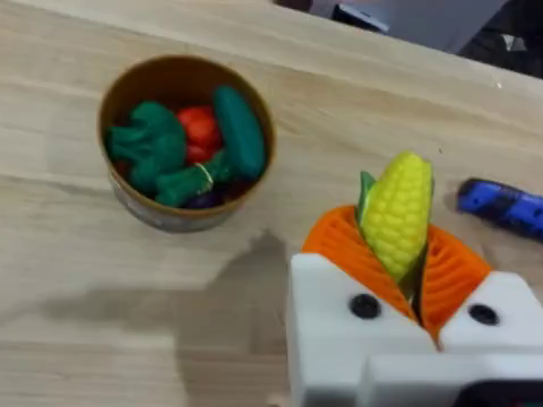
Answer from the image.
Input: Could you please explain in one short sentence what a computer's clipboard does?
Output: It temporarily stores copied or cut data so that it can be pasted elsewhere.
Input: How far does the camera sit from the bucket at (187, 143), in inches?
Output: About 13.5 inches from the camera.
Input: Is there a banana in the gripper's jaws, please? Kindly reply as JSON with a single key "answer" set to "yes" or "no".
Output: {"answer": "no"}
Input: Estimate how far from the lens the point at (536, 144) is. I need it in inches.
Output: Around 22.8 inches.
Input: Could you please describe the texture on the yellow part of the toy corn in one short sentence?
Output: It is covered in rows of small, rounded, bumpy kernels.
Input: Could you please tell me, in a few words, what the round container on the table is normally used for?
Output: Holding or storing small items.
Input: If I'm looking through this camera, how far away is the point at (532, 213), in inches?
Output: Maybe 19.0 inches.
